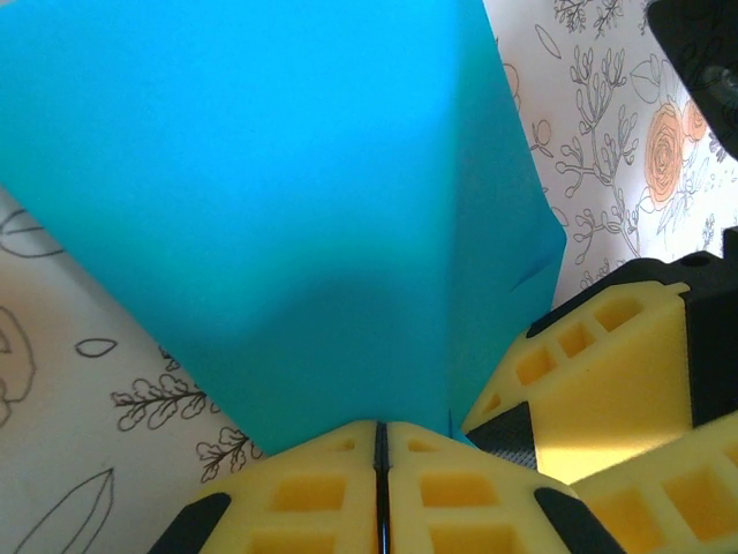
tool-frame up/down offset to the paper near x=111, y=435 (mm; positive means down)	-24
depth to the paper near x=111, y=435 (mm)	64
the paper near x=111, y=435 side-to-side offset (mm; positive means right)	-39
